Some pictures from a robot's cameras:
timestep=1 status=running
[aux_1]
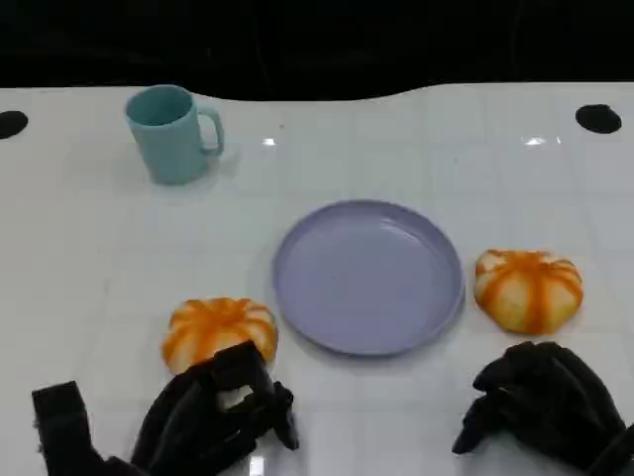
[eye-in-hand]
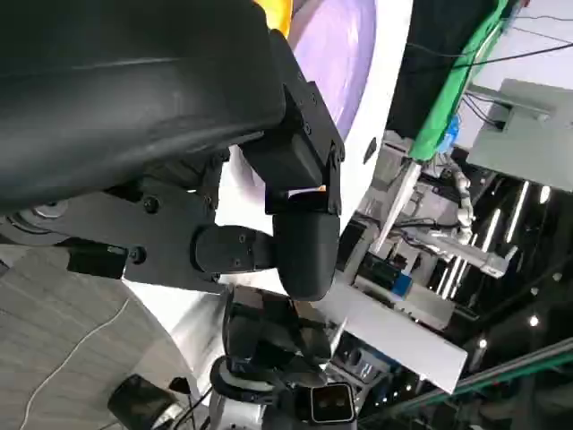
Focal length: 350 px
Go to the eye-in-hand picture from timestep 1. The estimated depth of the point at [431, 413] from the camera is 4.03 m.
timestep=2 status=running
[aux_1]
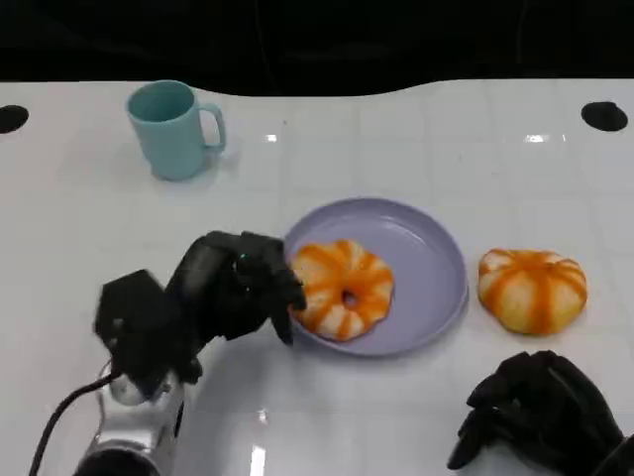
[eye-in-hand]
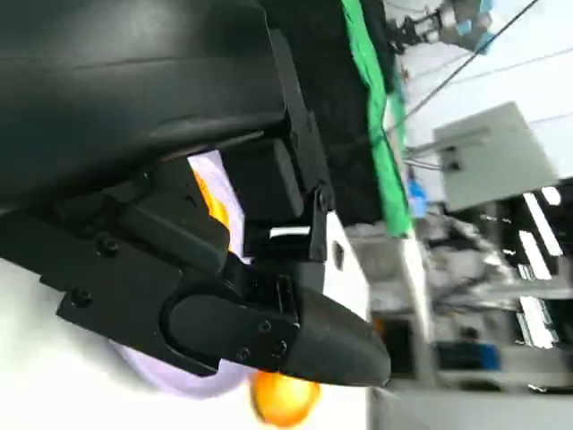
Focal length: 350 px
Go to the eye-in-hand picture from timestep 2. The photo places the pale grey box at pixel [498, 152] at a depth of 1.46 m.
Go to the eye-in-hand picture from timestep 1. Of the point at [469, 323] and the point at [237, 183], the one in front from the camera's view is the point at [237, 183].
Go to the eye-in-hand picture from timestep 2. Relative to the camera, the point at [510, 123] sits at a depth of 1.52 m.
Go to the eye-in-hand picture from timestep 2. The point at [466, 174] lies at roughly 1.48 m from the camera.
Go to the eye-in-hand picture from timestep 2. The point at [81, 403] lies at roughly 0.19 m from the camera.
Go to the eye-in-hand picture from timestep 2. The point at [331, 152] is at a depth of 0.87 m.
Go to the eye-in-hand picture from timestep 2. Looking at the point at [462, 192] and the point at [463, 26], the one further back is the point at [462, 192].
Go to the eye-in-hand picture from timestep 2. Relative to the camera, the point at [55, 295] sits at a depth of 0.18 m.
